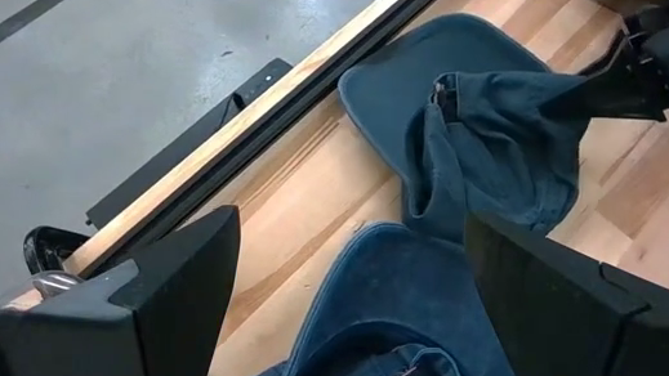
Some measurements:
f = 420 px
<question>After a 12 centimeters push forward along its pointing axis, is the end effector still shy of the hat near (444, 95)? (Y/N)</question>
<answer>Y</answer>
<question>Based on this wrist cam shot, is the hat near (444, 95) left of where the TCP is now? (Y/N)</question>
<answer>N</answer>
